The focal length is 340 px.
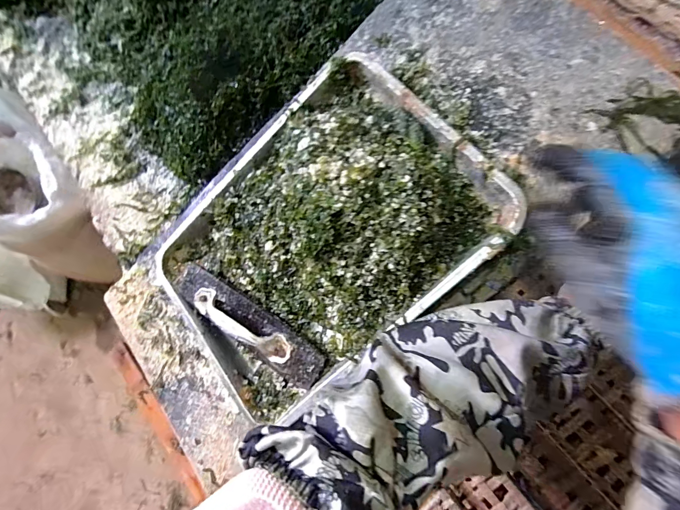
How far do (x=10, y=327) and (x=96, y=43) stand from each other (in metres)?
1.28

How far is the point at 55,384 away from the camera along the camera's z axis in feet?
4.30

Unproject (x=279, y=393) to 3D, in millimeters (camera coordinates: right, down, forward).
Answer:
(-72, 164, 401)

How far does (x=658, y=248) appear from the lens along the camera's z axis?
0.18 metres

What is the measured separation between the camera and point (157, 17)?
2.210 feet

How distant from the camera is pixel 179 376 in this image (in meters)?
0.48

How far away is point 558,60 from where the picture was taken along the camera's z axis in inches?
14.37

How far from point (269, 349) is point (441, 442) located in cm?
23.8

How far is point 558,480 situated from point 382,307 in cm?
26.3

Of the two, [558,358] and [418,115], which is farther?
[418,115]

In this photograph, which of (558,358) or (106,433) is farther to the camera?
(106,433)

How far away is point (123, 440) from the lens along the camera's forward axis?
1234 millimetres

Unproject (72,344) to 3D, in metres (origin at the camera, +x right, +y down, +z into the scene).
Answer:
(-1.033, 0.347, 1.318)

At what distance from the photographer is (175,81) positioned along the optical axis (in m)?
0.57

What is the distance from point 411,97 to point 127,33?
654 mm

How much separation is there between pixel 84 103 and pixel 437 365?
80.3 centimetres

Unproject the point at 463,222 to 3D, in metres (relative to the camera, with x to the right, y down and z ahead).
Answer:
(0.130, -0.035, 0.360)

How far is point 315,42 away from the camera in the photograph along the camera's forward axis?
0.60 m

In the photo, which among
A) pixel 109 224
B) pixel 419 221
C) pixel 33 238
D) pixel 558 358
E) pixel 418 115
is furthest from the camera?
pixel 33 238

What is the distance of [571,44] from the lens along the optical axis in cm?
36.1

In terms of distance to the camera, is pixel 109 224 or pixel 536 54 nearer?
pixel 536 54

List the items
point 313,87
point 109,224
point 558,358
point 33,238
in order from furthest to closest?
point 33,238
point 109,224
point 313,87
point 558,358

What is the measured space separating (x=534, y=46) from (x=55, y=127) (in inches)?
31.65
